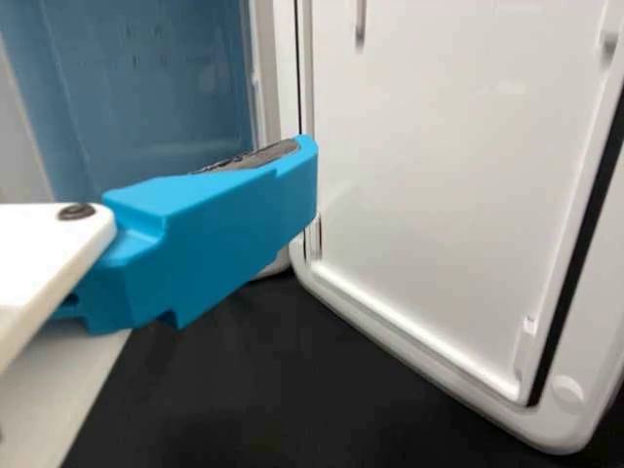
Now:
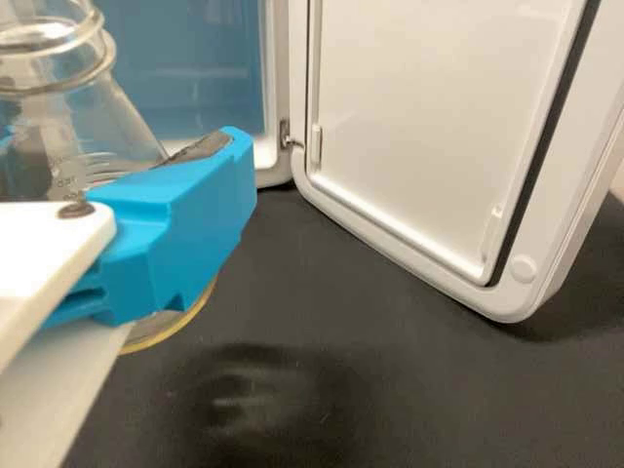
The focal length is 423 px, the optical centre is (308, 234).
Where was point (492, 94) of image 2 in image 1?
[513, 198]
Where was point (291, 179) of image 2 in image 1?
[289, 268]
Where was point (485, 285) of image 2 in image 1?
[521, 406]
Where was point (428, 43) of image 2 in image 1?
[434, 141]
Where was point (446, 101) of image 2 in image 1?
[458, 201]
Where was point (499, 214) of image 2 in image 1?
[533, 330]
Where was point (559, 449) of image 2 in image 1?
out of view
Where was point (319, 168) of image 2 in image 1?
[320, 257]
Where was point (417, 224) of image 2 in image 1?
[434, 328]
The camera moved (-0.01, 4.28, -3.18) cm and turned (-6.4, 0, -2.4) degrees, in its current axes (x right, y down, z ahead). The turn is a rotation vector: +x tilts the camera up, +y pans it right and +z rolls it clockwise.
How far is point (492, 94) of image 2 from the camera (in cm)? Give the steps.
Same point in image 1: (513, 198)
Lens distortion: small
Without the rotation = (513, 198) rotated by (6.4, 0, 2.4) degrees = (518, 159)
Parallax in y = 159 - 94 = 65 px
Pixels from centre = 159 - 234 = -75 px
Depth = (focal length × move down - pixels from centre × move ahead) / parallax = (423 × 4.28 - (-75) × (-3.18)) / 65 = (1810.44 - 238.5) / 65 = 1571.94 / 65 = 24.2 cm
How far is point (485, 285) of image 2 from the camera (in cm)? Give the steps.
Same point in image 1: (521, 406)
Lens distortion: small
Without the rotation = (521, 406) rotated by (6.4, 0, 2.4) degrees = (507, 361)
Parallax in y = 361 - 285 = 76 px
Pixels from centre = 361 - 234 = 127 px
Depth = (focal length × move down - pixels from centre × move ahead) / parallax = (423 × 4.28 - 127 × (-3.18)) / 76 = (1810.44 - (-403.86)) / 76 = 2214.3 / 76 = 29.1 cm
